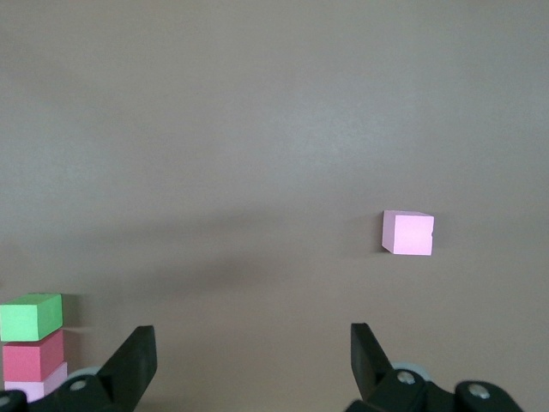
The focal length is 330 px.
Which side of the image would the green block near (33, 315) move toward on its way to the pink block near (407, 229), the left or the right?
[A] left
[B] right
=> [B]
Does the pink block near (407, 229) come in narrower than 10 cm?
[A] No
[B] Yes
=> [B]
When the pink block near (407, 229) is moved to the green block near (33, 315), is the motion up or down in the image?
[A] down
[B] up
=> [A]
